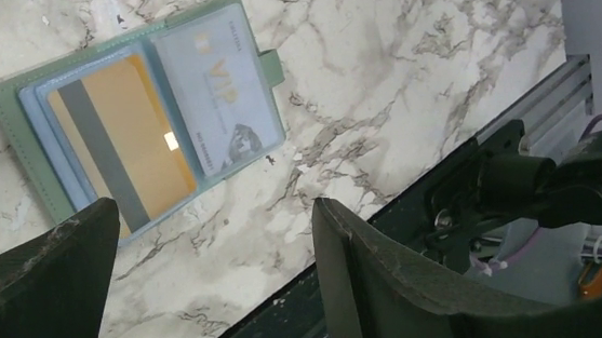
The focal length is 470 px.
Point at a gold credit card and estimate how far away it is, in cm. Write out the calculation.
Pixel: (106, 106)
Edges: (92, 74), (162, 213)
Size in pixels = sqrt((162 - 92)^2 + (213 - 74)^2) = 156 px
Physical size: about 8.4 cm
Distance = focal length * physical size / size in pixels = 470 * 8.4 / 156 = 25.3 cm
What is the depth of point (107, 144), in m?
0.240
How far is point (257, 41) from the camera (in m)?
0.310
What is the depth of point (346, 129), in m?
0.369
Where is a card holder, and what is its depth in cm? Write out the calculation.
Pixel: (142, 117)
Edges: (114, 40), (193, 198)
Size in pixels = sqrt((193 - 114)^2 + (198 - 40)^2) = 177 px
Physical size: about 9.8 cm
Distance = focal length * physical size / size in pixels = 470 * 9.8 / 177 = 26.0 cm
